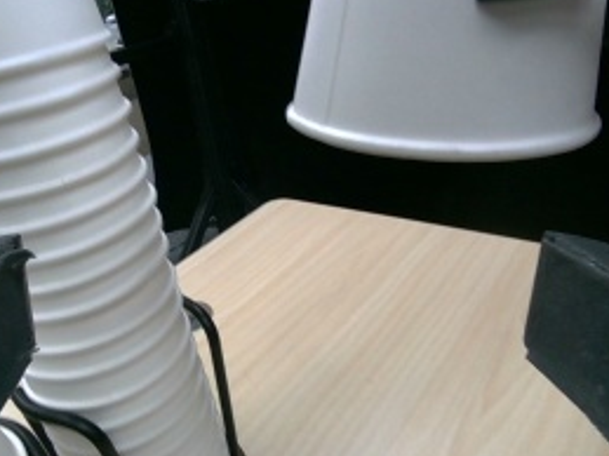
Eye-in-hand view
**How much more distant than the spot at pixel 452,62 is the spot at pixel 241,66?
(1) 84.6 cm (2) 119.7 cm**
(2) 119.7 cm

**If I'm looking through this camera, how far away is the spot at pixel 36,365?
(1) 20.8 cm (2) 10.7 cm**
(1) 20.8 cm

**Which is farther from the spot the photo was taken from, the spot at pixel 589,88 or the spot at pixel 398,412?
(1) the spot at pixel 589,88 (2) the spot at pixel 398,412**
(2) the spot at pixel 398,412

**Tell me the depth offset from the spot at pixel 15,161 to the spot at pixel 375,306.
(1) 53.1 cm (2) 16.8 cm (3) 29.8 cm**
(3) 29.8 cm

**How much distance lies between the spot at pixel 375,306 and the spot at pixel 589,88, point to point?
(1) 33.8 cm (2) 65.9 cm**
(1) 33.8 cm

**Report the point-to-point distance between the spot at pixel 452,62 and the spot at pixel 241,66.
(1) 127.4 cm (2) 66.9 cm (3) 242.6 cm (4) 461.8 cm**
(1) 127.4 cm

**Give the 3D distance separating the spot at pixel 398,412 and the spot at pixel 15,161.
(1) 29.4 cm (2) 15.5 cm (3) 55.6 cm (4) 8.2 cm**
(1) 29.4 cm

